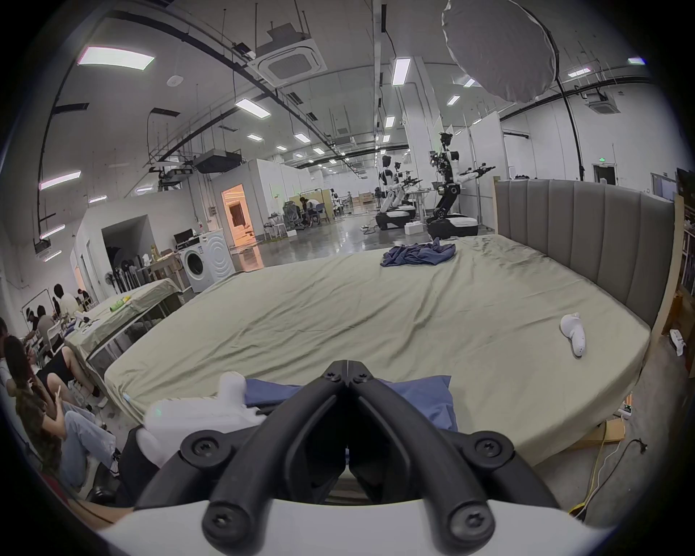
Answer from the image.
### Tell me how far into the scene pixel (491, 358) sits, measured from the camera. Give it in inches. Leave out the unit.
13.0

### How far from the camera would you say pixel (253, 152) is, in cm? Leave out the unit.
655.1

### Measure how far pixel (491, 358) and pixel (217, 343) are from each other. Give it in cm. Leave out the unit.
74.4

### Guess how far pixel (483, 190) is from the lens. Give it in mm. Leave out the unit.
2699

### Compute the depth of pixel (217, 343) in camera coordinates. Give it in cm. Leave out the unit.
55.7

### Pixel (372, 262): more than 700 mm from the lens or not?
yep

